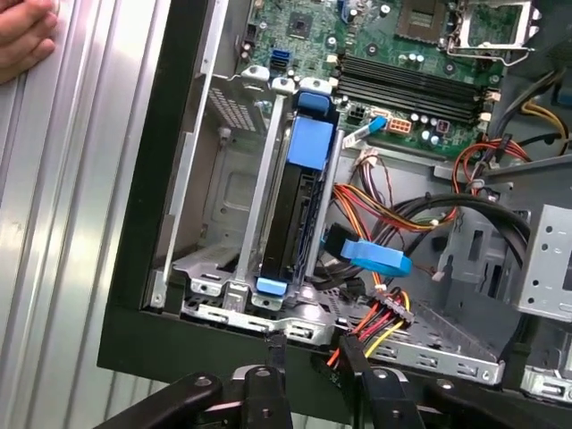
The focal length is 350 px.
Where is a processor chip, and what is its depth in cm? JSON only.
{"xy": [422, 17], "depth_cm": 32.7}
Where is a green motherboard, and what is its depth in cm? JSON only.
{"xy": [313, 30], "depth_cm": 32.9}
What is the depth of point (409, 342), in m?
0.195
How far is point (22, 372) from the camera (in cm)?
35.7
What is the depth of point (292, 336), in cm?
18.7
